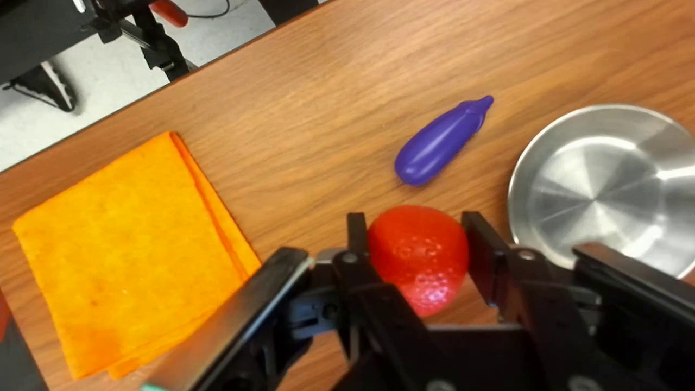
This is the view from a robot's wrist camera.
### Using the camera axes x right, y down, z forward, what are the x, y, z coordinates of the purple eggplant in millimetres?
[60, -36, 285]

